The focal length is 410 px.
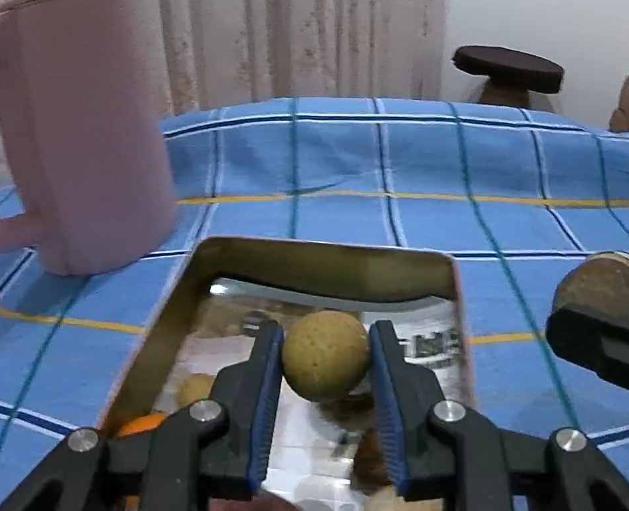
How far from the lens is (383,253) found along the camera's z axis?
0.731 ft

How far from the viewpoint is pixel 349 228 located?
1.045 ft

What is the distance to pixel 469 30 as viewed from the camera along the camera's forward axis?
2158 mm

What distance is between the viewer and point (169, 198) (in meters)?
0.32

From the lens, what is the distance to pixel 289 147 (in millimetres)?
364

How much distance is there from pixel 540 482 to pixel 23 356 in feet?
0.91

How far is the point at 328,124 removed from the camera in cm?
36.3

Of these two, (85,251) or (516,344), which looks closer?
(516,344)

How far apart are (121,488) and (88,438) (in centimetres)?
1.2

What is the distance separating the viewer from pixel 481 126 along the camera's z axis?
1.160 ft

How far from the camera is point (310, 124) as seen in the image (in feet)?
1.20

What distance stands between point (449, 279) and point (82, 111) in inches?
9.90

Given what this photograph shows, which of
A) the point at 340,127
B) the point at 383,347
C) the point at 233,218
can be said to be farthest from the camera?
the point at 340,127

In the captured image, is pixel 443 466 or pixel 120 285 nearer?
pixel 443 466

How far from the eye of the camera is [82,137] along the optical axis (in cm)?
23.1

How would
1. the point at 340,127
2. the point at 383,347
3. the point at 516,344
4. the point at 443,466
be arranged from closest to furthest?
the point at 443,466, the point at 383,347, the point at 516,344, the point at 340,127

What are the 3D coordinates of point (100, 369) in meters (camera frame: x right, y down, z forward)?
(-0.125, 0.068, 0.210)

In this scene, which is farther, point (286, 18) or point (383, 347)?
point (286, 18)

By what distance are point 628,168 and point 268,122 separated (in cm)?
37.6

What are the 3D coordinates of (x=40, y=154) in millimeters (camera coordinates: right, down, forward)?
(-183, -64, 222)

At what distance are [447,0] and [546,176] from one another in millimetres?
2392

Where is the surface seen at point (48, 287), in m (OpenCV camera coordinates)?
(-0.205, 0.028, 0.267)

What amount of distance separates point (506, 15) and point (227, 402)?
8.893ft
